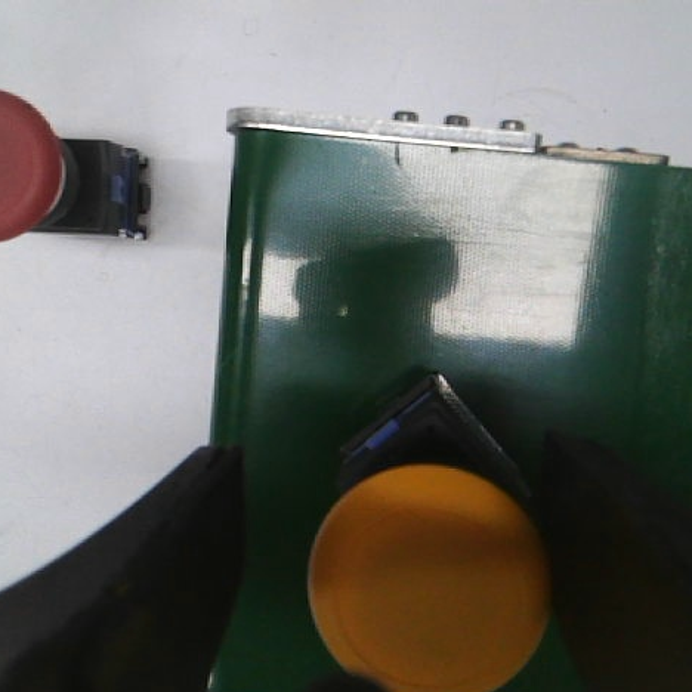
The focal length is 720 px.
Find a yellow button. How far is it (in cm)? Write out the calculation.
Location: (428, 565)
Opposite edges: (309, 584), (547, 584)
Size in pixels = 547 - 309 = 238 px
Physical size ~ 3.7 cm
Depth = focal length * physical size / size in pixels = 720 * 3.7 / 238 = 11.2 cm
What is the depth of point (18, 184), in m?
0.181
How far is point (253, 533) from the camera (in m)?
0.191
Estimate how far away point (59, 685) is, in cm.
6.7
